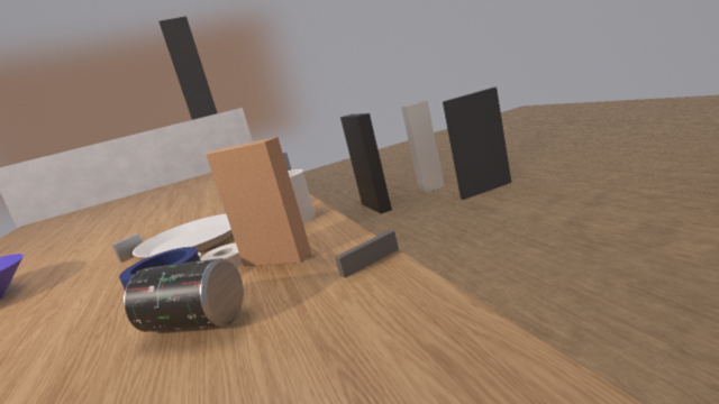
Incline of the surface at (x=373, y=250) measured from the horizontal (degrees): 90
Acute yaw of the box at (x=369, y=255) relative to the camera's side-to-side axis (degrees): 36
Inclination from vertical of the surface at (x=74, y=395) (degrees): 90
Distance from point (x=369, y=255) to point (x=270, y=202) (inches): 6.3
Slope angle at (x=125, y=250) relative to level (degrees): 90
